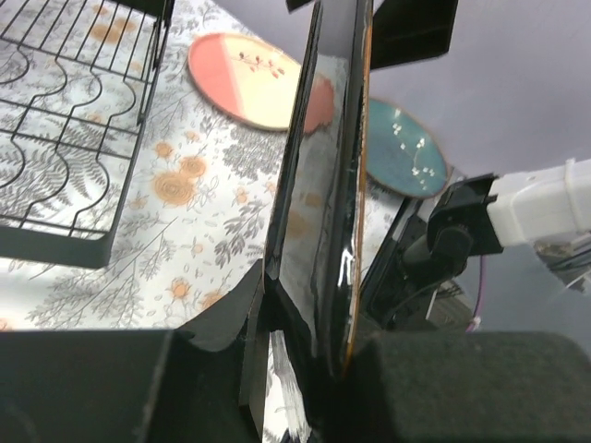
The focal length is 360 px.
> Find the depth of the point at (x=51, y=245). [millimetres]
257 millimetres
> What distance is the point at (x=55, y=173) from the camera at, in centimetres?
35.0 centimetres
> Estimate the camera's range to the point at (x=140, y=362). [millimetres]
32 millimetres
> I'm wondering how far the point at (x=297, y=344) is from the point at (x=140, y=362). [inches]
1.7 inches
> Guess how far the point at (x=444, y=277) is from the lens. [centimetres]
41.9 centimetres
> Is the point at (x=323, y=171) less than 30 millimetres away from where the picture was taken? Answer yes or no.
No
